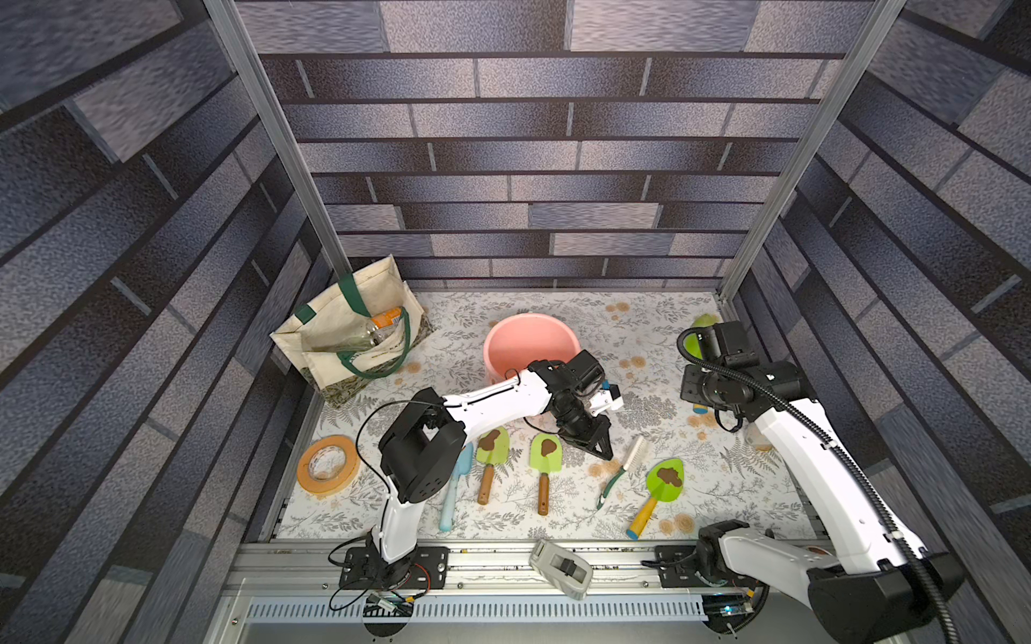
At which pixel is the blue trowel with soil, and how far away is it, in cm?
(451, 492), 83.8 cm
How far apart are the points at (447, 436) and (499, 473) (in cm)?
44.3
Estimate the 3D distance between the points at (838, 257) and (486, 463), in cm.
88.6
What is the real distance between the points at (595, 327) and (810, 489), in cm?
73.0
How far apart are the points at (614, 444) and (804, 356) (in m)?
0.50
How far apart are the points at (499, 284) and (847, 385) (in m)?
0.92
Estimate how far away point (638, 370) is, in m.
1.05
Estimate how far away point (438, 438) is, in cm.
48.6
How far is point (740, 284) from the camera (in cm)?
122.4
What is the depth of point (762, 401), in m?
0.49
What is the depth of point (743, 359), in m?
0.56
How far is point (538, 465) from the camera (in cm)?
88.1
